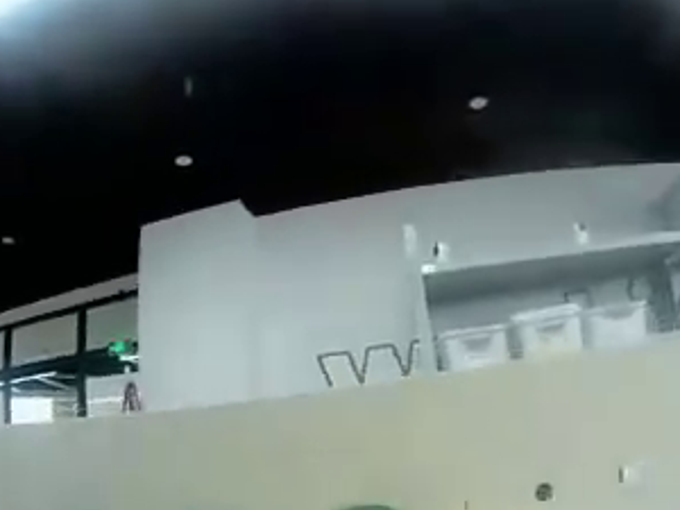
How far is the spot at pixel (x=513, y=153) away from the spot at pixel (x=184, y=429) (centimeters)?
295.7 cm.
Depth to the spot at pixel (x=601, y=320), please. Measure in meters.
1.870 m.
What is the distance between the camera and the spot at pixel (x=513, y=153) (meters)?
2.791 m.
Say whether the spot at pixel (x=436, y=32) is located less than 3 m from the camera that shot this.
Yes.
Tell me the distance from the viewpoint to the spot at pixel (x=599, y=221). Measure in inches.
105.0 in.
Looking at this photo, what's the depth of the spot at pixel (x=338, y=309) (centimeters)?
272.2 cm.
